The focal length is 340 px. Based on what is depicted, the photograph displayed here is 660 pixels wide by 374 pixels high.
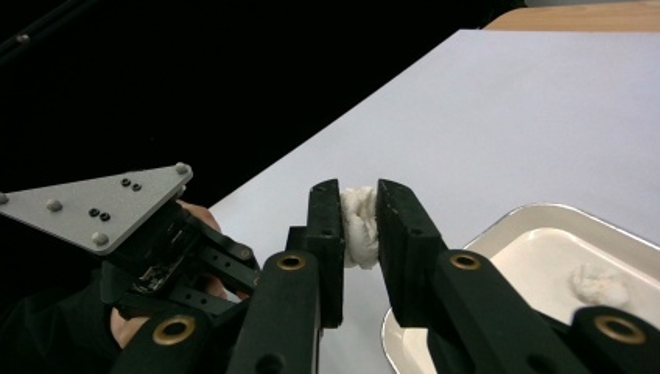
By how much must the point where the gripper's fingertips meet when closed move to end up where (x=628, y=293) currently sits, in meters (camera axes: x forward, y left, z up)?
(0.059, -0.144, -0.048)

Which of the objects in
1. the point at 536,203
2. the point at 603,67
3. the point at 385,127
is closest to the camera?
the point at 536,203

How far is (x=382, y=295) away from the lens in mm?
256

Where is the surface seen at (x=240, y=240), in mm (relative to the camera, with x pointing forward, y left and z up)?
(406, 107, -65)

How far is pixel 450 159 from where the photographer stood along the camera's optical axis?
0.327m

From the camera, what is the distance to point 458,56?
473 mm

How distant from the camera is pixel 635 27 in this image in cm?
34.0

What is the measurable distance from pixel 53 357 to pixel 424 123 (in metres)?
0.409

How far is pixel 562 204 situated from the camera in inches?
8.39

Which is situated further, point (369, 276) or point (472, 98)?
point (472, 98)

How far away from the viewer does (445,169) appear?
32.1 centimetres

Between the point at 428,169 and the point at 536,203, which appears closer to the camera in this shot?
the point at 536,203

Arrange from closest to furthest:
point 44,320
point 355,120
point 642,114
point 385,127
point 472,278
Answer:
point 472,278, point 642,114, point 44,320, point 385,127, point 355,120

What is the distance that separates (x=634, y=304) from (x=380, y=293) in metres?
0.146

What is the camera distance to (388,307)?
0.804 feet

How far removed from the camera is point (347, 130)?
479 millimetres

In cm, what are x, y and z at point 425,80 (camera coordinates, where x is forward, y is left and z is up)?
(47.2, -13.5, 14.8)

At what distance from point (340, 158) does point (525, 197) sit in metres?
0.226

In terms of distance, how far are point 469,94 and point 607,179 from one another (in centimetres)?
19.4

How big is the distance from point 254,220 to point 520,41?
402mm

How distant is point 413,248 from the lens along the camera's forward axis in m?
0.077

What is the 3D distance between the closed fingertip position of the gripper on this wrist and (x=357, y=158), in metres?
0.303

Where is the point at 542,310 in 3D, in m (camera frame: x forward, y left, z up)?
(0.192, -0.122, -0.071)

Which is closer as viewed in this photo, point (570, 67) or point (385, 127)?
point (570, 67)

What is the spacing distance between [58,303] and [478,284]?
355 millimetres

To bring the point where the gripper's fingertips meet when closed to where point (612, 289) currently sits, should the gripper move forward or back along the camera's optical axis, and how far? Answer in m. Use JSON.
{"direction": "forward", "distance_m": 0.061}

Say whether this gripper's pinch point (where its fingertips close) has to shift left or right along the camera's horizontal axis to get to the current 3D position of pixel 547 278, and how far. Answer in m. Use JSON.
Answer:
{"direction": "right", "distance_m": 0.123}
